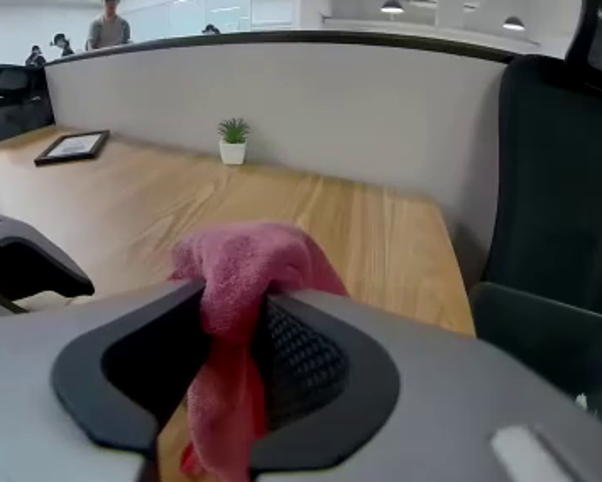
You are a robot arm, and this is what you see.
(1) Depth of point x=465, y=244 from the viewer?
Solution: 0.505 meters
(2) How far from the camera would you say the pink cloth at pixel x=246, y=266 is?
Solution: 0.100 meters
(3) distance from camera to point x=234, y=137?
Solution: 0.456 meters
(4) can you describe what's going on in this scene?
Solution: a gripper is holding a pinkish-red cloth over a wooden desk in what looks like an office. a small potted plant and a dark-framed item sit on the desk near a pale partition, with a black chair off to the right. a few people can be seen in the background past the partition.
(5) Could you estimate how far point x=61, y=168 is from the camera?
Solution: 0.381 meters
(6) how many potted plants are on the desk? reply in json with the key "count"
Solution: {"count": 1}
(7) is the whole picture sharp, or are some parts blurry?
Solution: it's a bit soft overall, and the parts closest to the camera look the blurriest.
